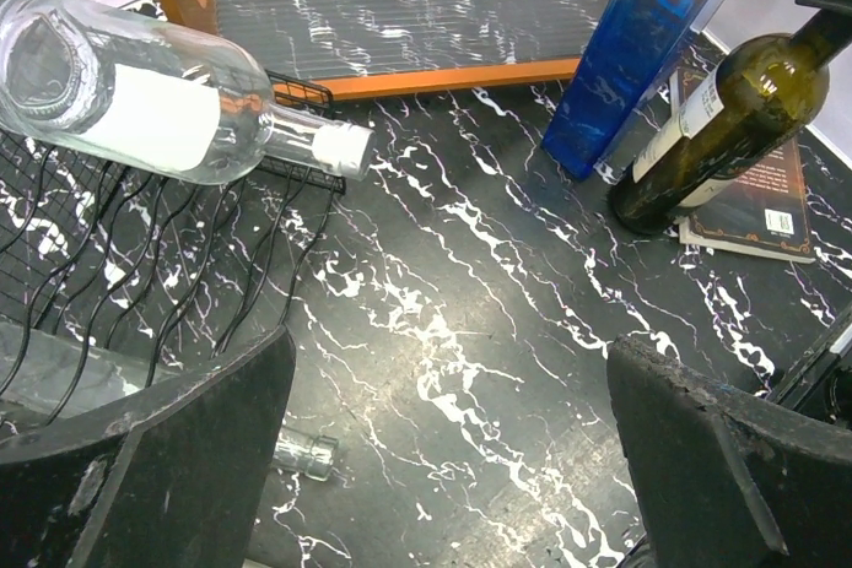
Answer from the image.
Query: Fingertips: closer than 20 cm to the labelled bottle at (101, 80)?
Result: No.
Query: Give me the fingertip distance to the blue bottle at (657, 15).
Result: 33 cm from the fingertips.
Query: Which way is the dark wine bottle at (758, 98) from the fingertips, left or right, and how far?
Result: Approximately 20 cm to the right.
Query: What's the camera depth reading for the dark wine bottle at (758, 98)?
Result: 35 cm.
